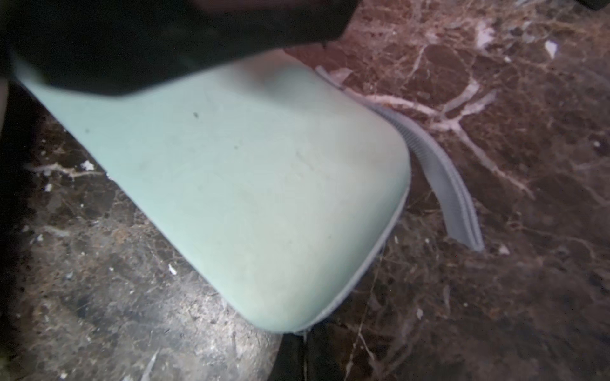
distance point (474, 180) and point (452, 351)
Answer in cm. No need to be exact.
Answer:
7
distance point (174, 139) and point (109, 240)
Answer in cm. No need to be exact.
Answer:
8
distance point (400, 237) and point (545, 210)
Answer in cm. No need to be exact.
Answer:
6
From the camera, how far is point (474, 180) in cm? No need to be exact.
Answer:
10
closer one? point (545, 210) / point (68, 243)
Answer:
point (545, 210)
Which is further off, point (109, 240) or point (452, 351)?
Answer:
point (109, 240)
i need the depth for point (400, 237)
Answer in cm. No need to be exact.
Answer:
10
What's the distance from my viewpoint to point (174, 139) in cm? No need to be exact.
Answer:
8
